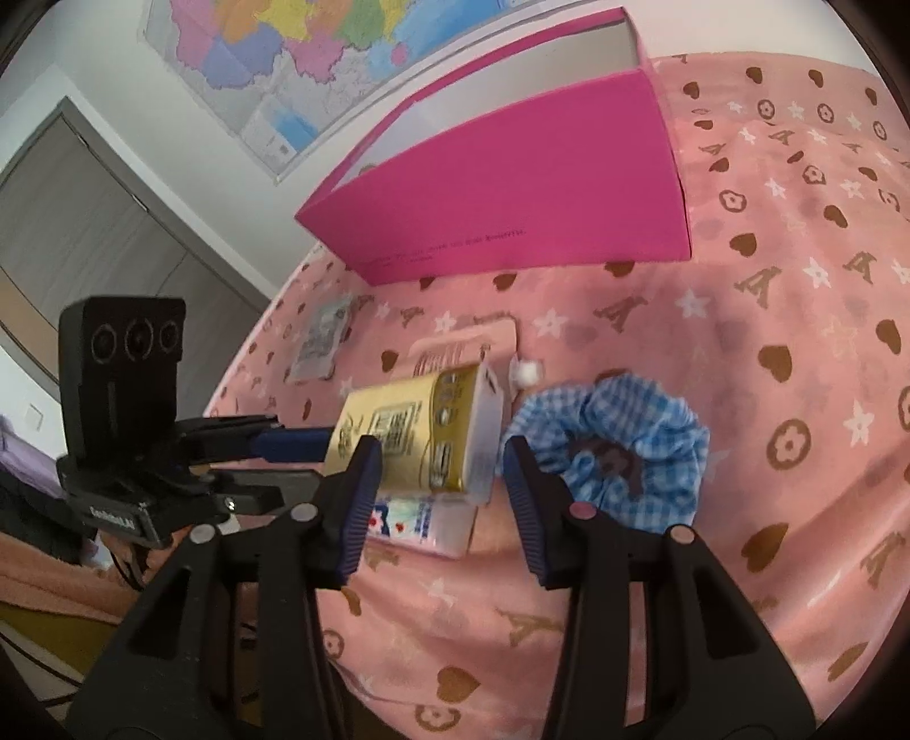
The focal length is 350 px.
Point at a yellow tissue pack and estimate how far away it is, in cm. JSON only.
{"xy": [414, 432], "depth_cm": 12.1}
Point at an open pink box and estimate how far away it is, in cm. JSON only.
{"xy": [540, 187], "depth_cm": 15.6}
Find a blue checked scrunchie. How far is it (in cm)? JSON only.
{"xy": [626, 432], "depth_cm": 10.3}
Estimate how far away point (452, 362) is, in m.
0.193
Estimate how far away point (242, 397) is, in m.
0.389
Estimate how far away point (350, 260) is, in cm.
30.7
